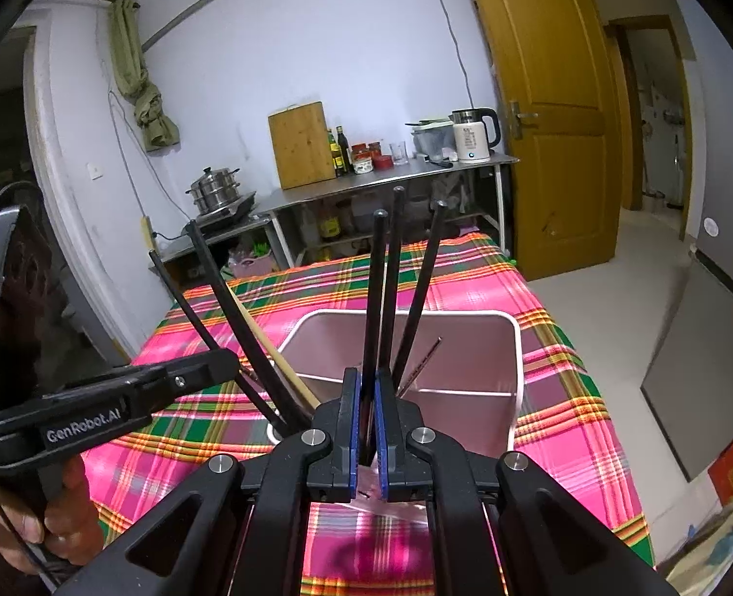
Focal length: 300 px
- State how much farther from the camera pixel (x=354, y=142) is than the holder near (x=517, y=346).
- Roughly 1305 millimeters farther from the camera.
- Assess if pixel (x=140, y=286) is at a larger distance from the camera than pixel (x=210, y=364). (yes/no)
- Yes.
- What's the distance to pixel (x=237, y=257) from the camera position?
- That's 1333 millimeters.
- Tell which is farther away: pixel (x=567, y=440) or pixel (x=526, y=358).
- Pixel (x=526, y=358), it's more distant.
